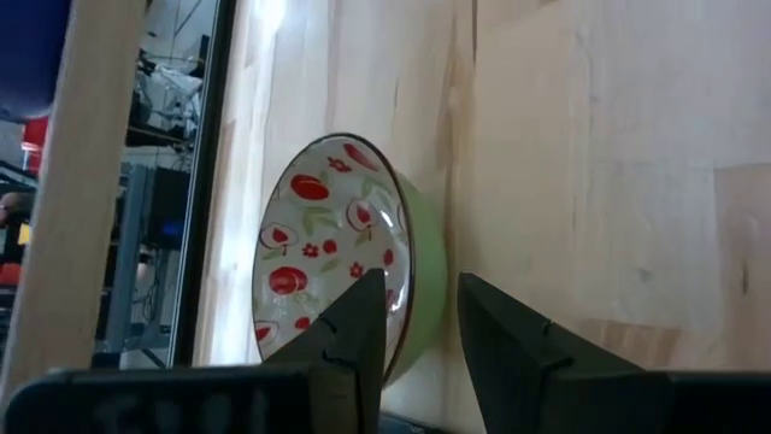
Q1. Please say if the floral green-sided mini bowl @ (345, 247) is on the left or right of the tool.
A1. left

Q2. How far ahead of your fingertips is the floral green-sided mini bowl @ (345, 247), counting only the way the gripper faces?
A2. 0.088 metres

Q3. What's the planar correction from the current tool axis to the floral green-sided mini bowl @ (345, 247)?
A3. 0.033 metres to the left, 0.026 metres down

